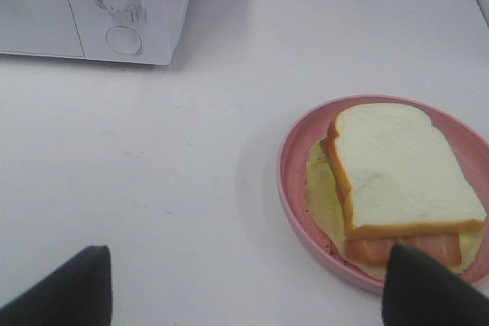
After a 0.68 m push forward along its pointing axis, is the end effector still shy of the round button seen at (124,41)?
Answer:
No.
fingers to the sandwich seen at (386,184) how far
(Unit: metres) Reply in plain English.
Answer:
Measured from the fingertips, the sandwich seen at (386,184) is 0.279 m away.
Robot self-check: advance 0.4 m in gripper direction; still short of the pink dish seen at (485,172)?
Answer:
No.
